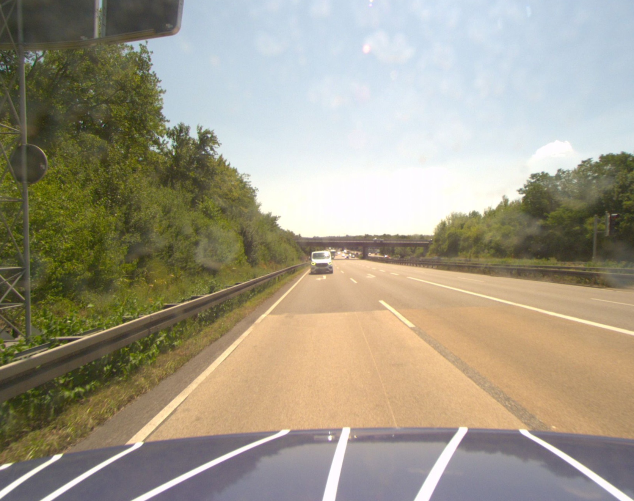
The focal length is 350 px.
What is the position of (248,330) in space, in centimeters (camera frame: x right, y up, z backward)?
(-153, -186, -815)

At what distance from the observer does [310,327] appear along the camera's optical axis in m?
8.06

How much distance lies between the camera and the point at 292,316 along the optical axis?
9.55m

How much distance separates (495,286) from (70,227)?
17.9 metres

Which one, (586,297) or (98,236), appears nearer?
(98,236)

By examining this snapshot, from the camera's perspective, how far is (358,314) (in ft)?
31.9

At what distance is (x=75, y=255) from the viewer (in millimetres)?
9448

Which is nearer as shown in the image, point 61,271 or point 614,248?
point 61,271

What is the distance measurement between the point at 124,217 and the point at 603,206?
57.9 meters

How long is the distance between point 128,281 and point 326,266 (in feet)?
61.9

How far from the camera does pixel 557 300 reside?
37.6ft

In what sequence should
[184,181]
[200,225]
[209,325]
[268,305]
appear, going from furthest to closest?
[184,181], [200,225], [268,305], [209,325]

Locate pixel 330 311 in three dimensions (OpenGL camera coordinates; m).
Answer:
(0.45, -1.79, -10.10)

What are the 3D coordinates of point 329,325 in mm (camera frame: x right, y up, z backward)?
(334, -1784, -8096)

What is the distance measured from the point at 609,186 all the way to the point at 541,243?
12.2 m

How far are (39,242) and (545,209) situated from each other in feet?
230

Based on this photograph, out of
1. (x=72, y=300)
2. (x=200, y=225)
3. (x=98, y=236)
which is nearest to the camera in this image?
(x=72, y=300)

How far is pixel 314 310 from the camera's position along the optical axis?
10520 millimetres

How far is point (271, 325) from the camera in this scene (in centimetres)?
861

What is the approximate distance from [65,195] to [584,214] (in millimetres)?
58375

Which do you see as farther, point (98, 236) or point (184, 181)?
point (184, 181)

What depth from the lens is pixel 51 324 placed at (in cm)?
808

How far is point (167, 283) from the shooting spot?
44.8ft
